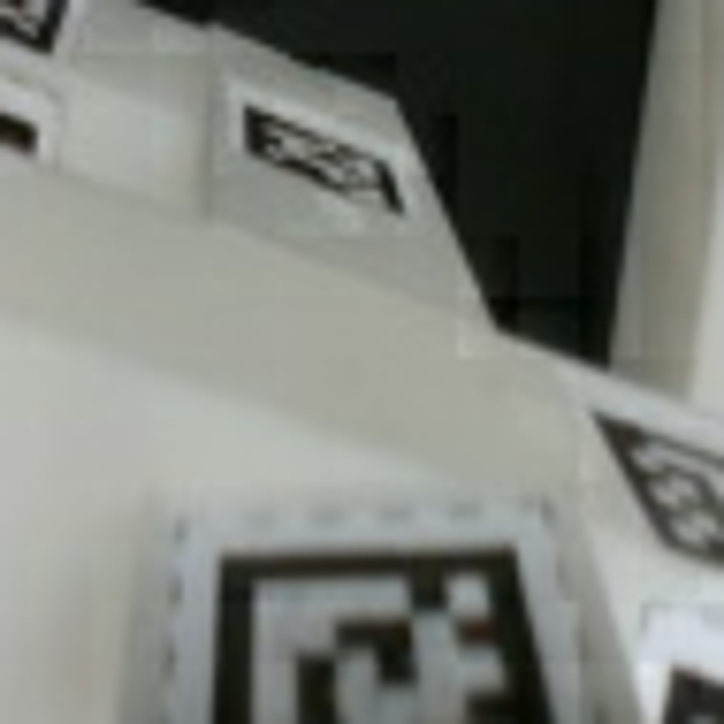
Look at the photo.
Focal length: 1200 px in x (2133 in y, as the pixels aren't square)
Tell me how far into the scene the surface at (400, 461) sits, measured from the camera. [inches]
Roughly 3.7 inches
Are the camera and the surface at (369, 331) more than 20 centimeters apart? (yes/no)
No
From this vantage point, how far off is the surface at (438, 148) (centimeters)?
Roughly 18.7 centimeters
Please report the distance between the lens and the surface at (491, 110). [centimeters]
Roughly 18.7 centimeters
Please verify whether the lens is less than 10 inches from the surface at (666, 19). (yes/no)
Yes
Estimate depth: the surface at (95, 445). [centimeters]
Roughly 8.8 centimeters
